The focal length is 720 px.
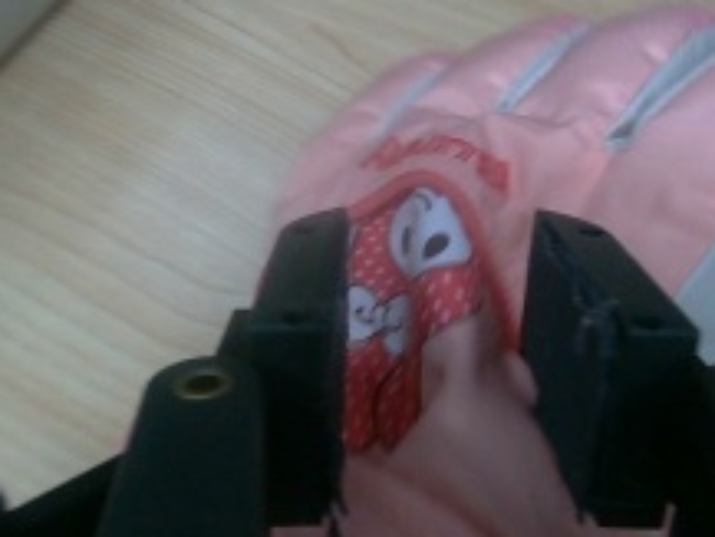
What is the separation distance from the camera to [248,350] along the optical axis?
75 millimetres

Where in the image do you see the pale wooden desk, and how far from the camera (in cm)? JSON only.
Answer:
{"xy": [169, 44], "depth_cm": 24.2}

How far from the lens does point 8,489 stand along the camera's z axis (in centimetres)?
18.1

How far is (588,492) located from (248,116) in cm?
17.6

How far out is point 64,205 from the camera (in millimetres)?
216

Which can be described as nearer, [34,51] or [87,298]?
[87,298]

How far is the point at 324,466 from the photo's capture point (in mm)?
79

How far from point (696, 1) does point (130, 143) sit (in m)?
0.196

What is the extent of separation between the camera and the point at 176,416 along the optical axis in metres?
0.066

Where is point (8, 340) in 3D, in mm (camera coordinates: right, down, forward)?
(-96, 20, 198)

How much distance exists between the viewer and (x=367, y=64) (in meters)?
0.235

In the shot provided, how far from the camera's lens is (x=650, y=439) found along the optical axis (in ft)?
0.251

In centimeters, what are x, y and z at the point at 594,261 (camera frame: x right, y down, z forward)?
(2.8, -0.1, 8.4)

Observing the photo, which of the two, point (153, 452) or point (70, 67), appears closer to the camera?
point (153, 452)

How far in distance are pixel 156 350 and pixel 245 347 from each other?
0.419 ft

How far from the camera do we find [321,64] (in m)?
0.235

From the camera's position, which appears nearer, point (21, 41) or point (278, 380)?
point (278, 380)

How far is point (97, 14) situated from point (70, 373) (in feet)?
0.430
